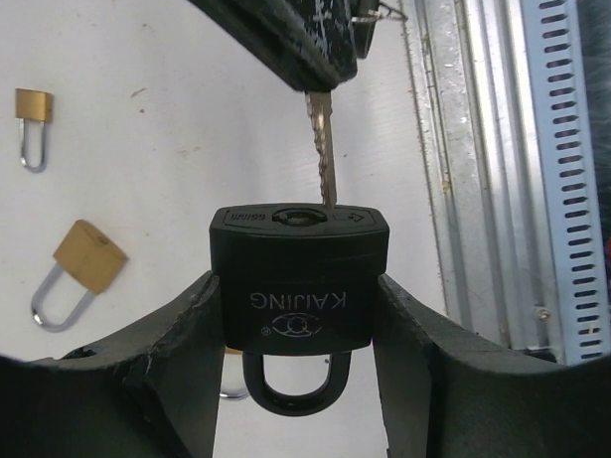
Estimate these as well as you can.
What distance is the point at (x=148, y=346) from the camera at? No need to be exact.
3 in
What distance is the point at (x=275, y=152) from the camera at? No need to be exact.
13 in
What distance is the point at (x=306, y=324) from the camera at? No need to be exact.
5 in
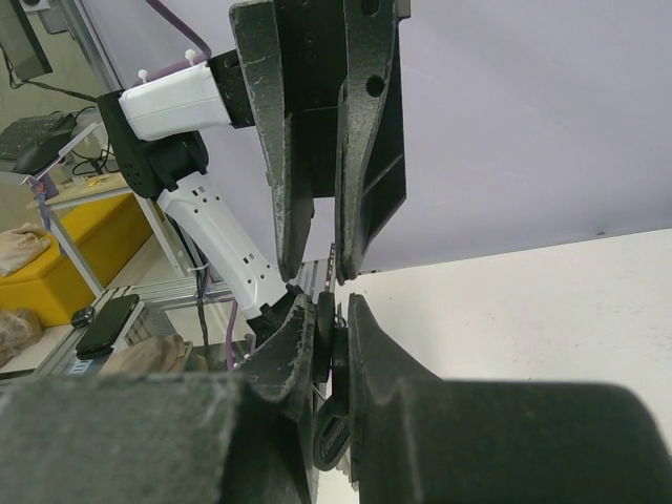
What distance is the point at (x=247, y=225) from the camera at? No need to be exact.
33 in
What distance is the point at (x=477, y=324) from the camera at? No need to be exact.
25 in
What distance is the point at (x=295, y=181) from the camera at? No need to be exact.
7 in
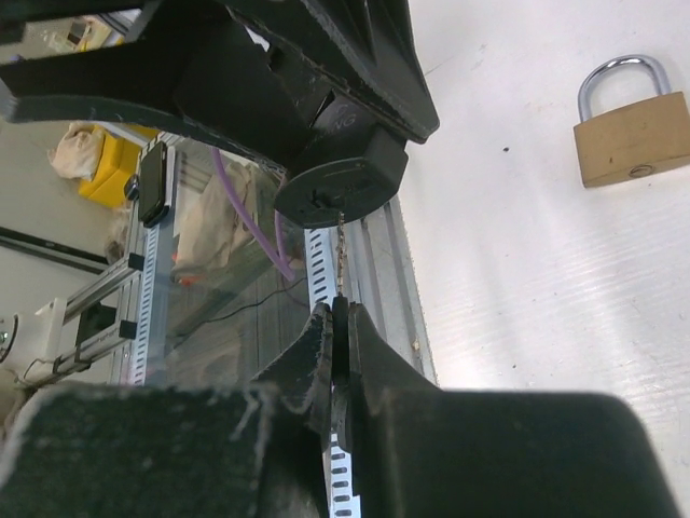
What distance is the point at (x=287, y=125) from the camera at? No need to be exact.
7 in
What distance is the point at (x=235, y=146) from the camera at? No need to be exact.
7 in
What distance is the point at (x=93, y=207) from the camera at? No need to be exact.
97 in
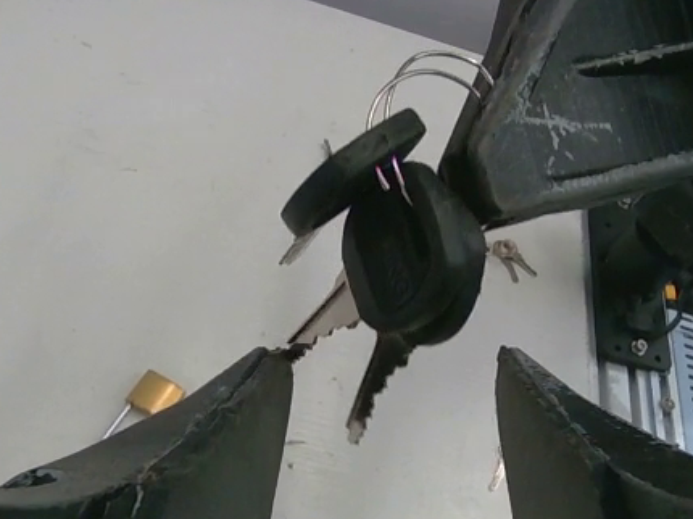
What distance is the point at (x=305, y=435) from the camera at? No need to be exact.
18 in
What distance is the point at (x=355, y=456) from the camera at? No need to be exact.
17 in
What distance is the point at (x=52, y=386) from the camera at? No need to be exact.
17 in
